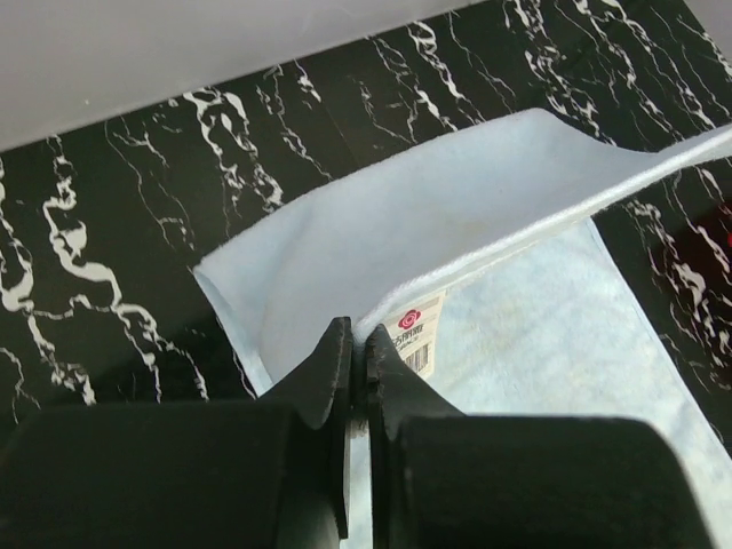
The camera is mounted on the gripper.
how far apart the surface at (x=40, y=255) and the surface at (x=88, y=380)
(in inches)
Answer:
Approx. 3.5 in.
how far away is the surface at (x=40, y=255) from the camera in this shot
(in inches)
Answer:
Approx. 11.5 in.
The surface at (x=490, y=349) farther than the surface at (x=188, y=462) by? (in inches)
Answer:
Approx. 12.9 in.
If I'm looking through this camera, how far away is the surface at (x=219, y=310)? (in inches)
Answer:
Approx. 12.3 in.
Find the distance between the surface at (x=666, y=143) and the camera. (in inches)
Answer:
Approx. 18.8 in.
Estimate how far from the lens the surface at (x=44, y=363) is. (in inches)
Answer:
Approx. 10.9 in.
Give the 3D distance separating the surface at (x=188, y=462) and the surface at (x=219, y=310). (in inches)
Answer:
Approx. 11.6 in.
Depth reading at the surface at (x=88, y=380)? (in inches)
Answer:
Approx. 11.1 in.
